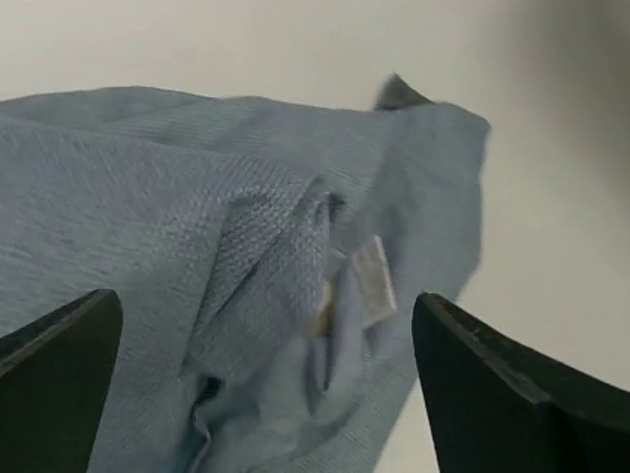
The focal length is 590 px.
[INFO] the spot at pixel [189, 96] to the spot at pixel [53, 42] straight line (meters): 0.103
[INFO] camera depth of the spot at pixel [48, 102] (meters): 0.374
[INFO] distance camera to the spot at pixel [323, 463] (meters): 0.361
